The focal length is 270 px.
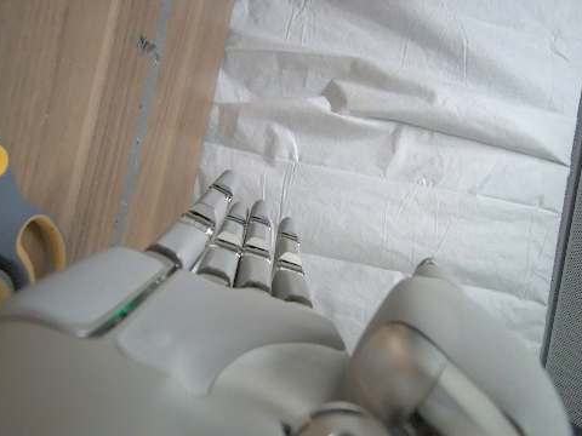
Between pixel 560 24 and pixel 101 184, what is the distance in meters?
0.998

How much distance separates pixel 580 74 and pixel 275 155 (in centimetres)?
77.1

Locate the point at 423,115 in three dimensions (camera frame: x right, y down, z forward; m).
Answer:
(0.292, -0.206, 0.581)

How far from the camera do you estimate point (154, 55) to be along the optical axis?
0.985 feet

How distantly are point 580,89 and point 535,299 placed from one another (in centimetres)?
49.3

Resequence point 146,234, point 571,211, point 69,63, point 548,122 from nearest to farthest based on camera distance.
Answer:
point 69,63 → point 146,234 → point 548,122 → point 571,211

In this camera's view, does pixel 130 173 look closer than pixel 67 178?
No

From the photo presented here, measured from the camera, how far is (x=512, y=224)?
24.34 inches

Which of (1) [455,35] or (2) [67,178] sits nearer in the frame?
(2) [67,178]

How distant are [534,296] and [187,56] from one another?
87.0 cm

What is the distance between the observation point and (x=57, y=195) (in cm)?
20.4

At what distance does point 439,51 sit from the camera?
0.612m

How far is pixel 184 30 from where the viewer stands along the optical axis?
36.9 centimetres

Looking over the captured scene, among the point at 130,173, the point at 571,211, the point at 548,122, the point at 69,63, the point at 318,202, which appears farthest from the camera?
the point at 571,211

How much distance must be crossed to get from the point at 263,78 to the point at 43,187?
0.485 meters

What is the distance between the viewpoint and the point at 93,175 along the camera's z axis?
240mm

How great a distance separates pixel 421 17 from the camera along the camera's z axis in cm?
60.2

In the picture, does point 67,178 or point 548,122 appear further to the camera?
point 548,122

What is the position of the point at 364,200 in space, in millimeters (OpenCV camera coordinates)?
(163, -35, 587)

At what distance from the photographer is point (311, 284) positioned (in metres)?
0.572

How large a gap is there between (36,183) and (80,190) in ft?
0.139

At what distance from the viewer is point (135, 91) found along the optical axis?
27.8cm

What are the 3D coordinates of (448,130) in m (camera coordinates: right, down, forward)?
(0.359, -0.184, 0.602)
